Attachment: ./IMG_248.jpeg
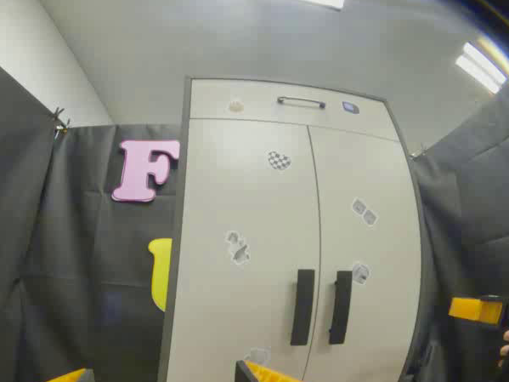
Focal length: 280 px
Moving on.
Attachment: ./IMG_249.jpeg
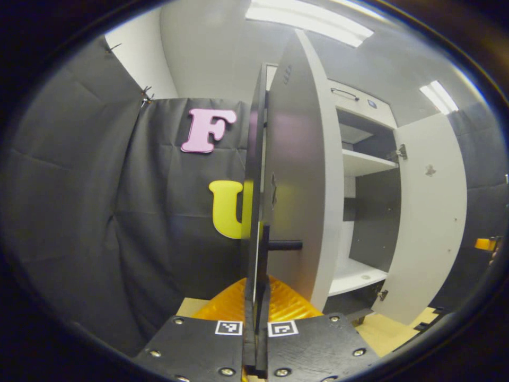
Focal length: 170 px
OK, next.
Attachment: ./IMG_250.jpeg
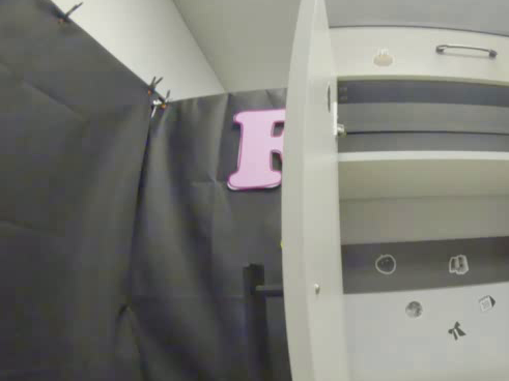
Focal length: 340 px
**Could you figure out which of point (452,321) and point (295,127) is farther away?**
Of the pair point (452,321) and point (295,127), the one farther out is point (452,321).

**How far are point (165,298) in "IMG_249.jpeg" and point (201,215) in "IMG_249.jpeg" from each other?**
The straight-line distance between point (165,298) in "IMG_249.jpeg" and point (201,215) in "IMG_249.jpeg" is 0.571m.

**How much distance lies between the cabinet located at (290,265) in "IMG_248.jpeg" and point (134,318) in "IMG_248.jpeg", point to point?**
The 3D distance between the cabinet located at (290,265) in "IMG_248.jpeg" and point (134,318) in "IMG_248.jpeg" comes to 0.678m.

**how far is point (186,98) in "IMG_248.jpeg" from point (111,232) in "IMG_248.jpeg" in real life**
Point (111,232) in "IMG_248.jpeg" and point (186,98) in "IMG_248.jpeg" are 0.666m apart.

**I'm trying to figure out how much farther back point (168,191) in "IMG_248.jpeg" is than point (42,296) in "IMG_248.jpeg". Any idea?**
Relative to point (42,296) in "IMG_248.jpeg", point (168,191) in "IMG_248.jpeg" is further back by 0.407m.

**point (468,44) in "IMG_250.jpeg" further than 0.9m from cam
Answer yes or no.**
no

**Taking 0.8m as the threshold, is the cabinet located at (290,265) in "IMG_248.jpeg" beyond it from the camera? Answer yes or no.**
no

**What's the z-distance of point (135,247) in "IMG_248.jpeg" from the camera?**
The z-distance from the camera to point (135,247) in "IMG_248.jpeg" is 0.919m.

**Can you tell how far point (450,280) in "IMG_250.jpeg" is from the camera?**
The camera depth at point (450,280) in "IMG_250.jpeg" is 0.637m.

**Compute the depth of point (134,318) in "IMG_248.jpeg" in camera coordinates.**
From where the picture was taken, point (134,318) in "IMG_248.jpeg" is about 0.787m away.

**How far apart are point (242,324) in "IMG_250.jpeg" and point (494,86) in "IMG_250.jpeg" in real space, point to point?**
Point (242,324) in "IMG_250.jpeg" and point (494,86) in "IMG_250.jpeg" sit about 0.909m from each other.

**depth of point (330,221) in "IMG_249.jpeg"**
Along the camera's viewing axis, point (330,221) in "IMG_249.jpeg" is 0.135m out.

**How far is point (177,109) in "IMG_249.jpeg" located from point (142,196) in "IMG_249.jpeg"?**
The real-world distance between point (177,109) in "IMG_249.jpeg" and point (142,196) in "IMG_249.jpeg" is approximately 0.560m.

